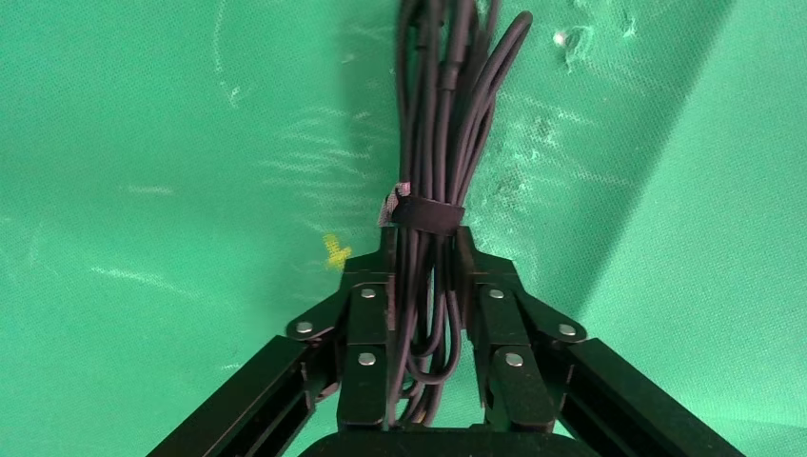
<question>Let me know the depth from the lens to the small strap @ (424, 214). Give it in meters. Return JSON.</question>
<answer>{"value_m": 0.141}</answer>
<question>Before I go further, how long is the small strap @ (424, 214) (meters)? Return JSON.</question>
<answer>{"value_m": 0.024}</answer>
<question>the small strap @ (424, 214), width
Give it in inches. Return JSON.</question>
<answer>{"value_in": 0.4}</answer>
